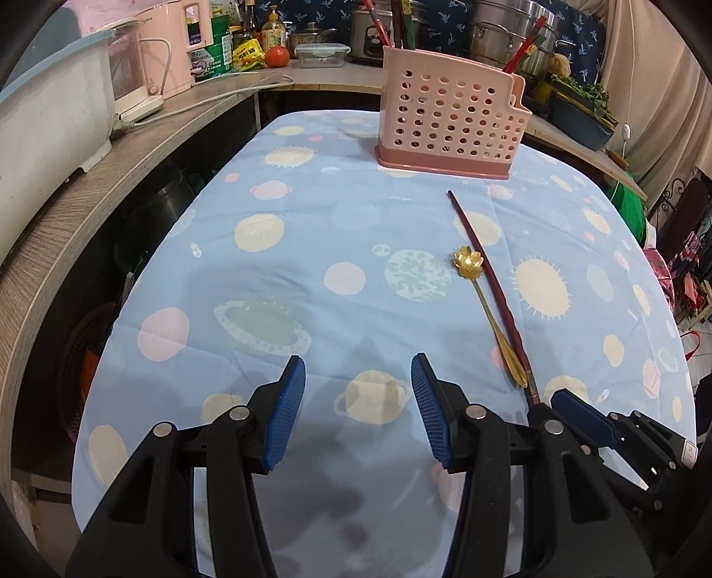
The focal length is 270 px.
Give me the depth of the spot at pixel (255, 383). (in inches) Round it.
Approximately 6 inches.
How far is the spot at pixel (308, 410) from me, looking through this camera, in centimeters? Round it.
Approximately 15 centimeters.
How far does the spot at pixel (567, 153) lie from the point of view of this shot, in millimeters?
The depth is 469 millimeters.
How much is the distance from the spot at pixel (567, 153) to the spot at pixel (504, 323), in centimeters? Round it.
My estimate is 62 centimeters.
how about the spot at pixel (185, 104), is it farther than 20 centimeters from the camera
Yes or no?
Yes.
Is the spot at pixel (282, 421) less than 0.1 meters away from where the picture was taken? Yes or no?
Yes.
